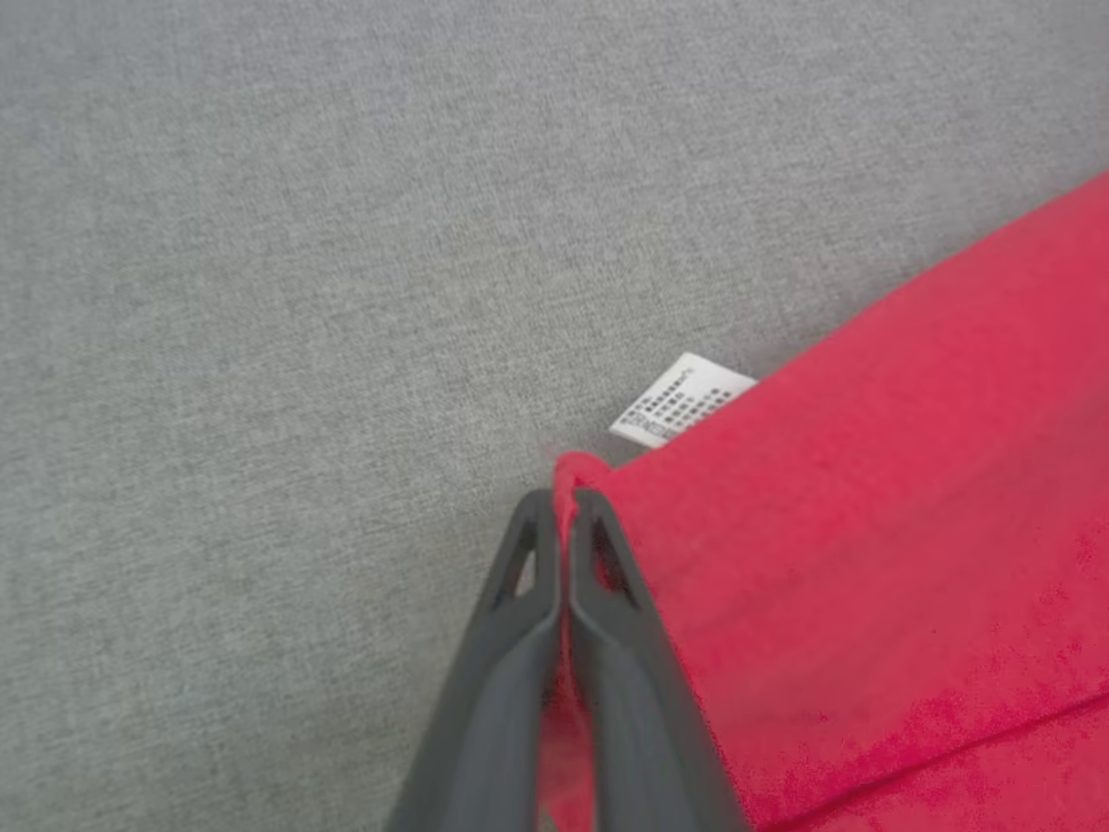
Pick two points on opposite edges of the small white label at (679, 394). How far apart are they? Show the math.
Actual span ≈ 3.4 cm
Endpoints: (618, 435), (724, 366)
Apparent span = sqrt((724 - 618)^2 + (435 - 366)^2) = 126 px
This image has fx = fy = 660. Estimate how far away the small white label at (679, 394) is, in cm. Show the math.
Depth = focal length * actual span / apparent span = 660 * 3.4 / 126 = 17.8 cm
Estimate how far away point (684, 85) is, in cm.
20.5
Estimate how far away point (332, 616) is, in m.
0.153
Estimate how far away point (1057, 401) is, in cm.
17.6
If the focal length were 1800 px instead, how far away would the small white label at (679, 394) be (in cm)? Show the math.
Depth = focal length * actual span / apparent span = 1800 * 3.4 / 126 = 48.6 cm
